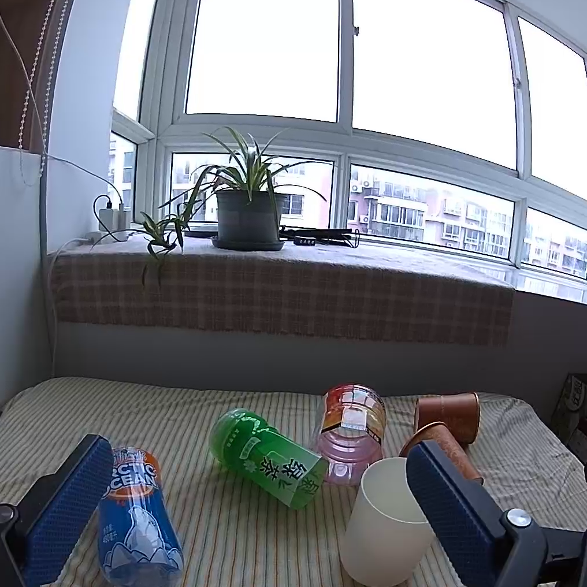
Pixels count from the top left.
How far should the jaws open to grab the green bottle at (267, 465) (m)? 0.055 metres.
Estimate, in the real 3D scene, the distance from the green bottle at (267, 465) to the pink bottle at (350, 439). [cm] 9.0 centimetres.
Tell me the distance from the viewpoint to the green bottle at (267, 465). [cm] 31.4 centimetres.
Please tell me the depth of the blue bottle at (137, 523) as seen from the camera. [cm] 22.0 centimetres.
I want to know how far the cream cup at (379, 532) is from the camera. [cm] 20.6 centimetres.
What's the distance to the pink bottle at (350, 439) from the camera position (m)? 0.339 metres.
